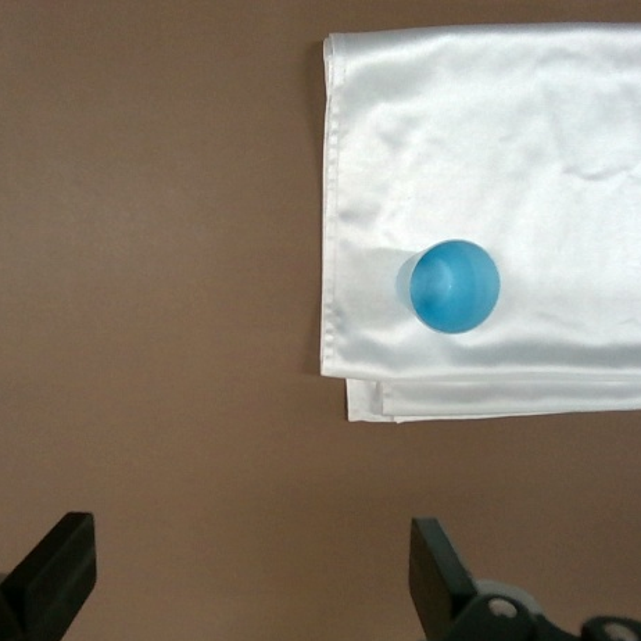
Getting the fingertips onto the blue cup near (454, 280) requires moving 0.145 m right, 0.085 m up and 0.281 m forward.
